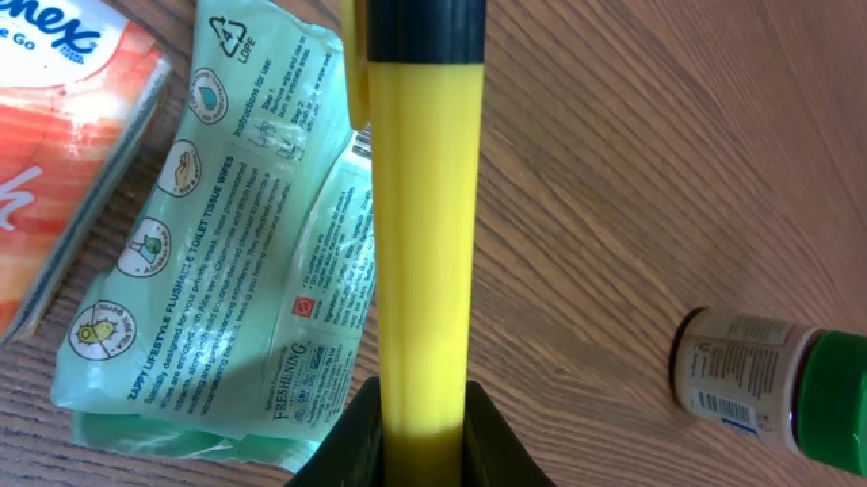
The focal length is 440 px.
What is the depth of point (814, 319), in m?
0.383
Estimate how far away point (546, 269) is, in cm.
20.2
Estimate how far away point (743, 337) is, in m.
0.238
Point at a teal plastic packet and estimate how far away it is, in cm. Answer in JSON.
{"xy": [206, 356], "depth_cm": 10.5}
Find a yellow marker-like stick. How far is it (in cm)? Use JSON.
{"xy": [413, 39], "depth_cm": 5.0}
